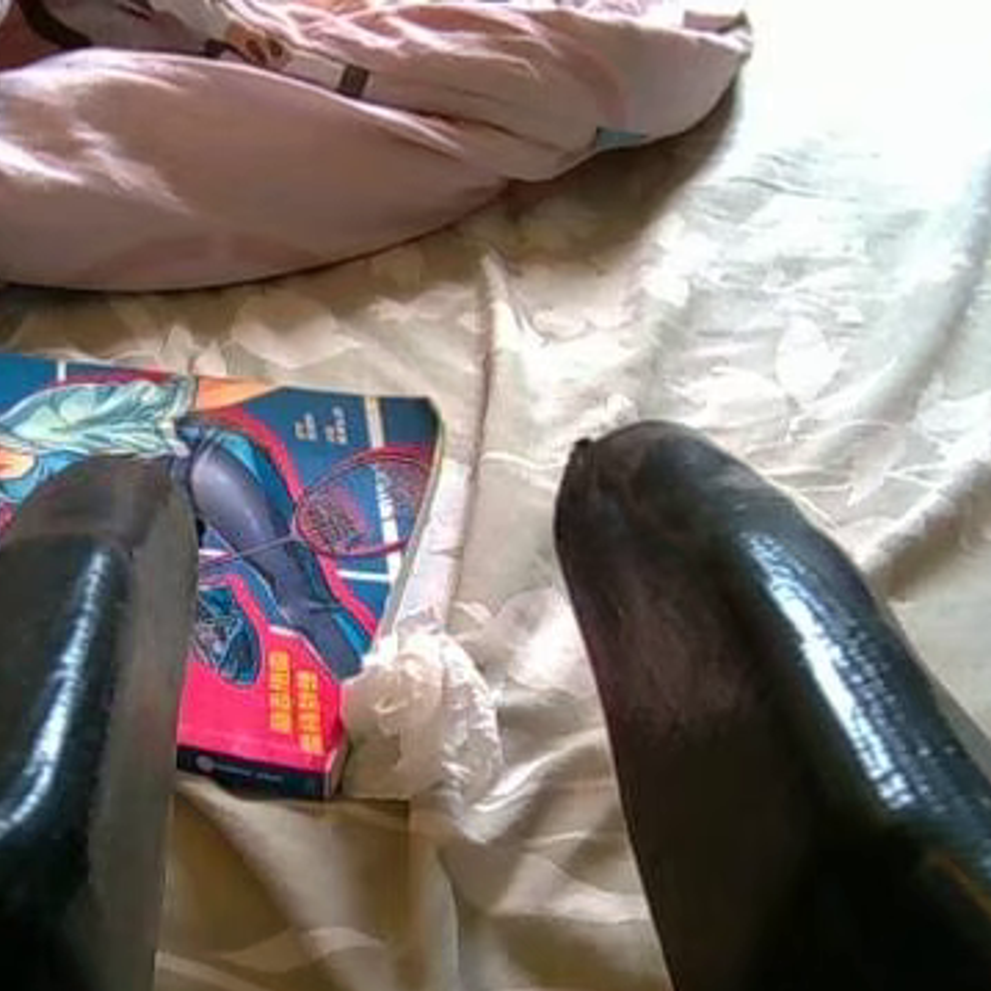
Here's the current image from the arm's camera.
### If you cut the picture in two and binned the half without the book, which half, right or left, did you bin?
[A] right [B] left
A

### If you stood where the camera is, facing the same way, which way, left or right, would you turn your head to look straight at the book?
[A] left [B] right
A

